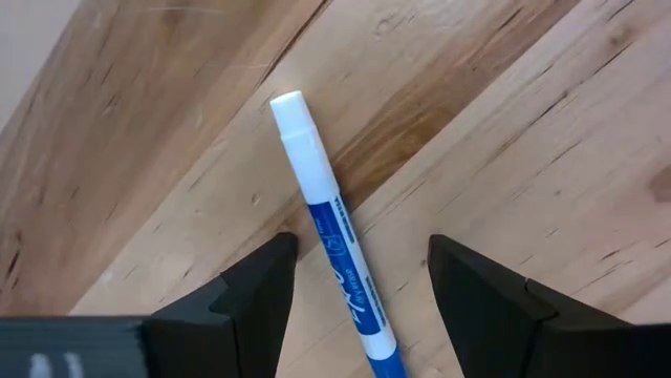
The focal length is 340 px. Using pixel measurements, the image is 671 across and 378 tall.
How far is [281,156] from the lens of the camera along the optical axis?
7.7cm

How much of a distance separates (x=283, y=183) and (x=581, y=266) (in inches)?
3.28

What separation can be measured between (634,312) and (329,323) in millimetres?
90

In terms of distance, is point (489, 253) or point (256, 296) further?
point (489, 253)

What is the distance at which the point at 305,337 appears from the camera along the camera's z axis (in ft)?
0.328

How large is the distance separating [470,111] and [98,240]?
9.5cm

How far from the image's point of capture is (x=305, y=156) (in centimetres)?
7.3

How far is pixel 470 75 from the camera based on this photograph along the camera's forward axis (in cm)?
7.1

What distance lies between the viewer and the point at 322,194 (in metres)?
0.076

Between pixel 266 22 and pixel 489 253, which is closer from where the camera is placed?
pixel 266 22

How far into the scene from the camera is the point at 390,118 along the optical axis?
0.074m

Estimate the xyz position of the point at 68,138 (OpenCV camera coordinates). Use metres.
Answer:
(-0.059, -0.012, 0.074)

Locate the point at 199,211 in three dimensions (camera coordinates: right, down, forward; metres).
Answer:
(-0.033, 0.005, 0.082)

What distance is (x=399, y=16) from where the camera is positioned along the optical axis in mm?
66

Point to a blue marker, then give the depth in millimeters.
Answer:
[338,252], 81 millimeters

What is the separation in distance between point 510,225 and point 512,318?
0.028 m

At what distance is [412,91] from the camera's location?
0.072 metres
